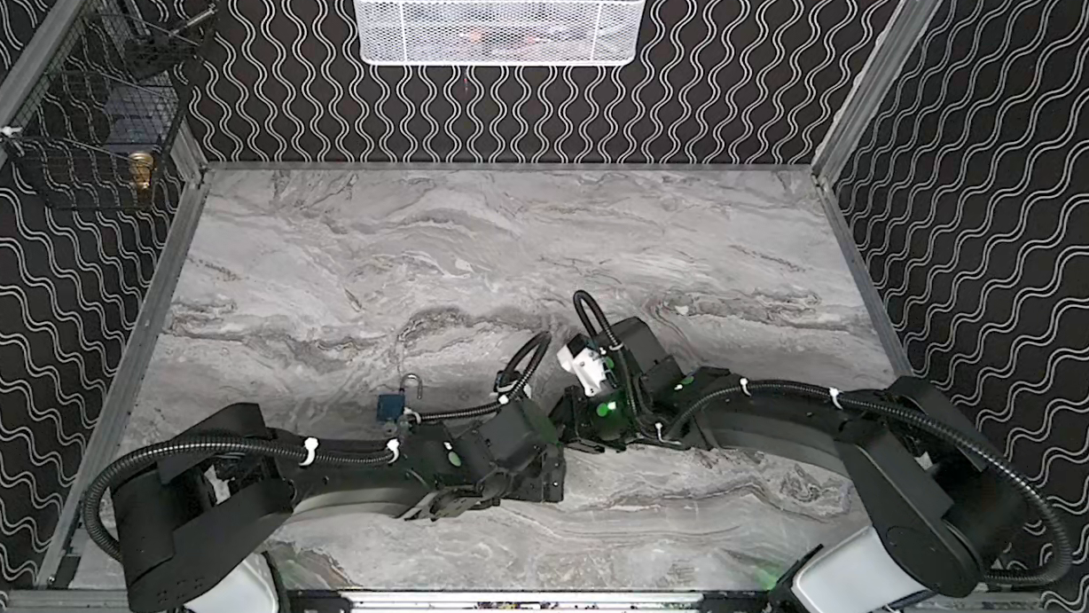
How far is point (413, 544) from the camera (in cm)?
82.5
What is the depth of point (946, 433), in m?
0.44
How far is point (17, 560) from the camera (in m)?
0.80
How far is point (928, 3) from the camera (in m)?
0.96
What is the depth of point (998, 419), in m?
0.84
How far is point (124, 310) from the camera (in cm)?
103.3
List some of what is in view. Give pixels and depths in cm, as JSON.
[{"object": "brass padlock in basket", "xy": [141, 161], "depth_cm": 82.6}]
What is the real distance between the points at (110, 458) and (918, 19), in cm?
132.5
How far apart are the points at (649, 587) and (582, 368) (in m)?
0.27
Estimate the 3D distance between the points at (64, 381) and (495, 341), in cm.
58.8
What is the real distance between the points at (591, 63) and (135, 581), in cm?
78.3
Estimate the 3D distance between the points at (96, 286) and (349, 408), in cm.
41.2
